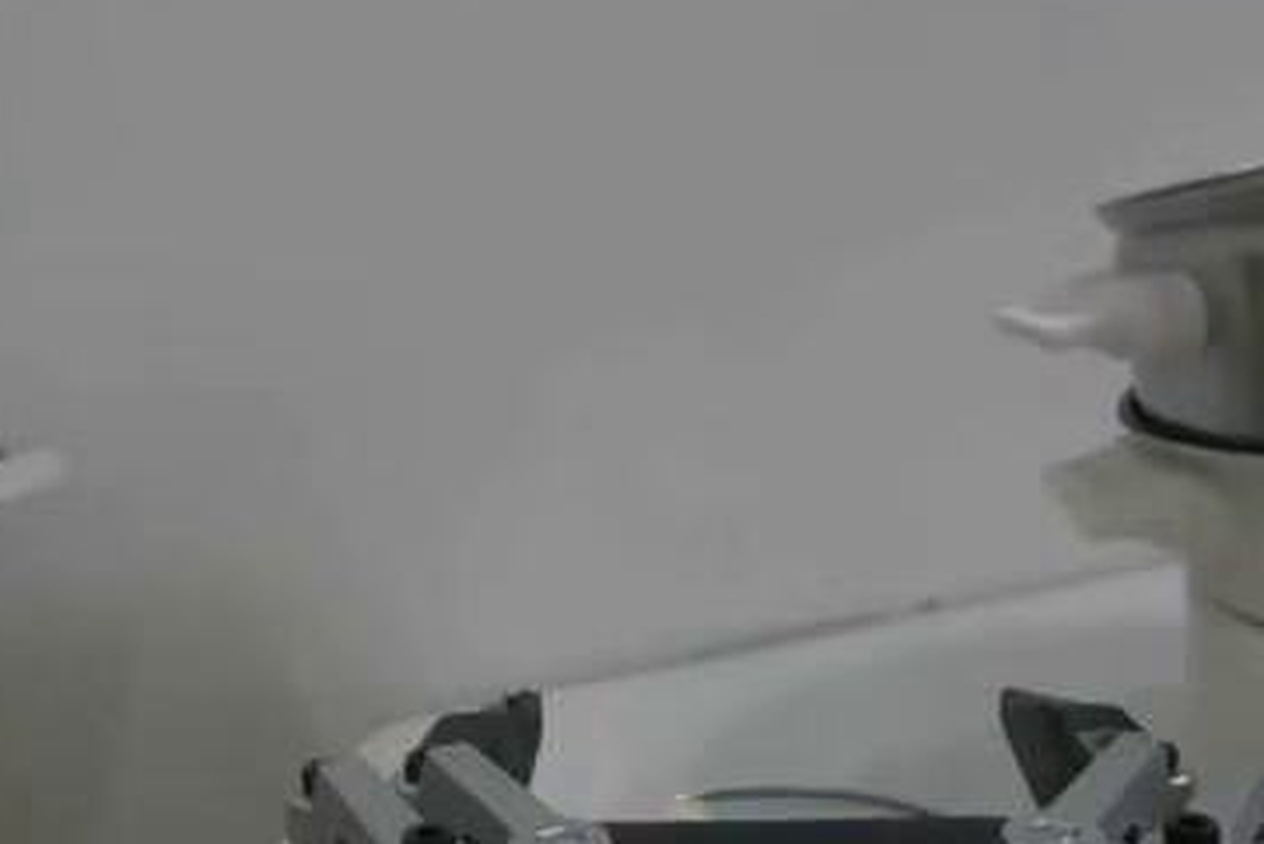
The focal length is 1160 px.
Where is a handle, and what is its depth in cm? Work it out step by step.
Pixel: (1136, 316)
Edge pixels: (999, 315), (1206, 315)
Size in the image = 1206 - 999 = 207 px
True size ~ 6.4 cm
Depth = focal length * true size / size in the image = 1160 * 6.4 / 207 = 35.9 cm
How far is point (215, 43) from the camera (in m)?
0.664
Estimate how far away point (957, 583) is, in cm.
69.7
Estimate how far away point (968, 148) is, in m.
0.652
